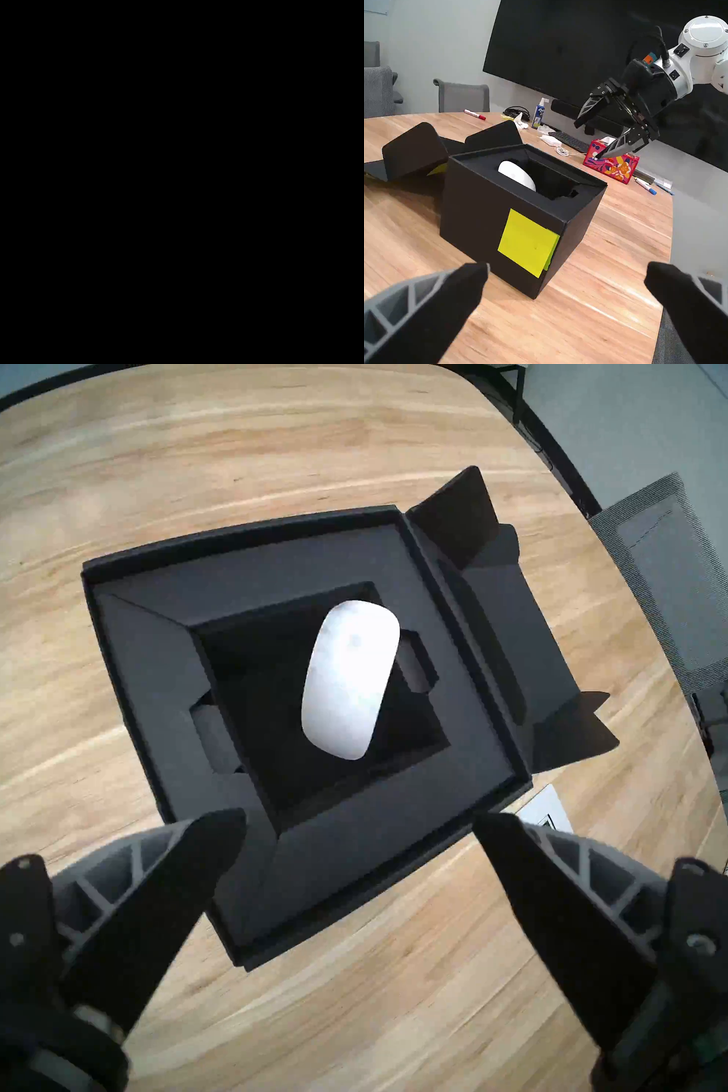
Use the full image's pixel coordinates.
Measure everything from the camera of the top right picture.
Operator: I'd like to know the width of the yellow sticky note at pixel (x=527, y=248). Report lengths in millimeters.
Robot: About 83 millimeters.
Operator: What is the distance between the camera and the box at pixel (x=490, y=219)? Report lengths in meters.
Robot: About 0.365 meters.
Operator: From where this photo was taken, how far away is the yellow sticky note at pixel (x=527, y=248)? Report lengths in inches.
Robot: About 14.0 inches.
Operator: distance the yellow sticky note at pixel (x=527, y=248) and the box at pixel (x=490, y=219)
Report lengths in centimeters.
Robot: About 7.3 centimeters.
